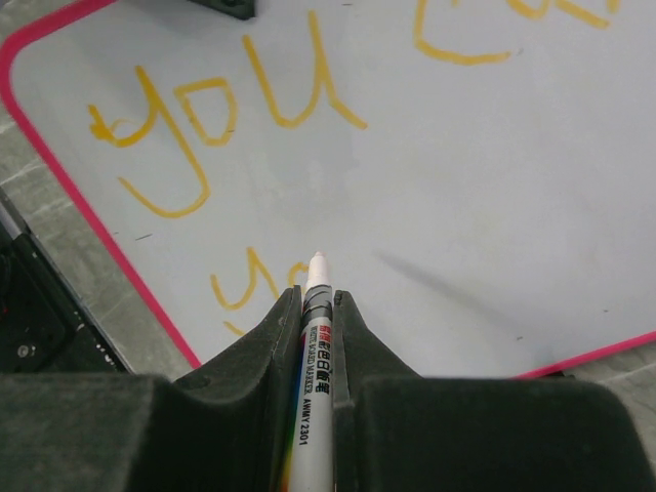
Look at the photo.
the spot at 295,185 distance from lens: 8.6 in.
farther from lens, the spot at 180,270 or the spot at 221,134: The spot at 180,270.
camera depth of the spot at 457,123: 8.2 in.
the spot at 323,190 camera depth: 8.7 in.
depth of the spot at 23,59: 7.4 in.
estimated depth of the spot at 122,168: 8.3 in.
the spot at 457,123 ↔ the spot at 221,134 distance: 4.3 in.
